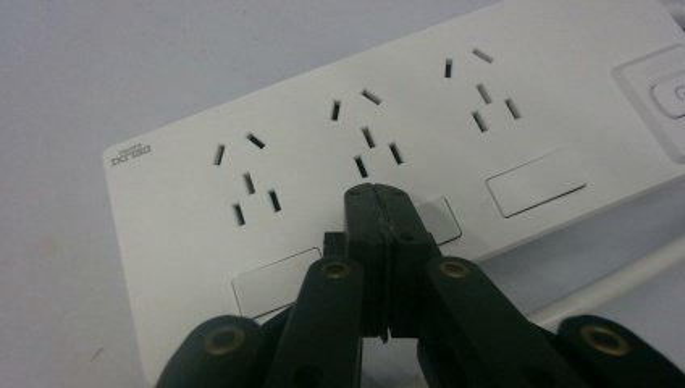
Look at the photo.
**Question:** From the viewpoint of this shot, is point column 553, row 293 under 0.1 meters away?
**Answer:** No.

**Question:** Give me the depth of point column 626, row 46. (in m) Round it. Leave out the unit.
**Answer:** 0.13

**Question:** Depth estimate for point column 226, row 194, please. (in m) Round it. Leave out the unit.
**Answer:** 0.12

